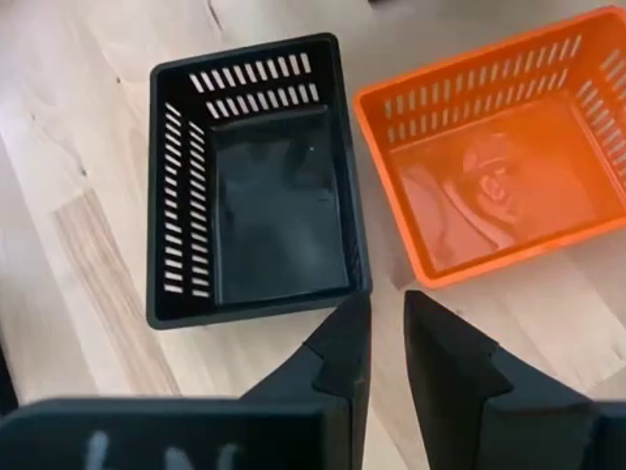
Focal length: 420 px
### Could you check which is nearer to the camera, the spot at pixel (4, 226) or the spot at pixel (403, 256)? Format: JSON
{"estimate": "spot at pixel (403, 256)"}

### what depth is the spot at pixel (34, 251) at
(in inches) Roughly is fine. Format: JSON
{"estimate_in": 12}

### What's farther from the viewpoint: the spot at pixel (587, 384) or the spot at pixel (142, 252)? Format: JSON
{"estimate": "spot at pixel (142, 252)"}

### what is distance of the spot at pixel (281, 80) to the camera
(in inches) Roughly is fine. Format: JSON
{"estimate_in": 11}

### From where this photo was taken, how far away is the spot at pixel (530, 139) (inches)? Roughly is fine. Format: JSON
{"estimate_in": 10}

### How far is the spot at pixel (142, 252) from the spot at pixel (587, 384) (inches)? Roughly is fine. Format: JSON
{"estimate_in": 11}

